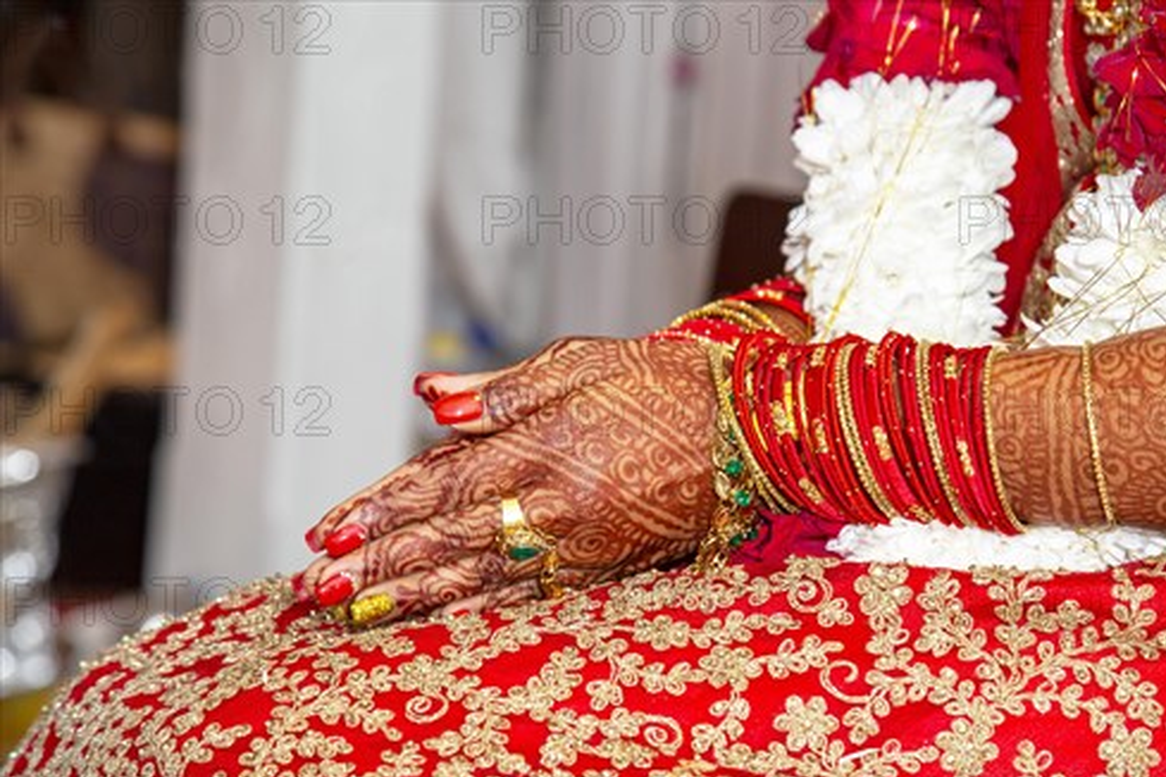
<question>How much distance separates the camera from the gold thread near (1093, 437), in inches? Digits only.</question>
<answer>40.5</answer>
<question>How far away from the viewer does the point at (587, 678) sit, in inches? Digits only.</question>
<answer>39.6</answer>
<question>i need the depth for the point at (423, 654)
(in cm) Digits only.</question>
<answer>102.4</answer>
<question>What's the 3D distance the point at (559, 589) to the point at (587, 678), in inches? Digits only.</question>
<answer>3.4</answer>
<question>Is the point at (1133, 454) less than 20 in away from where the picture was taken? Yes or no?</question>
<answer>No.</answer>
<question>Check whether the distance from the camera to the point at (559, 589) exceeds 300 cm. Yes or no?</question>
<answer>No.</answer>
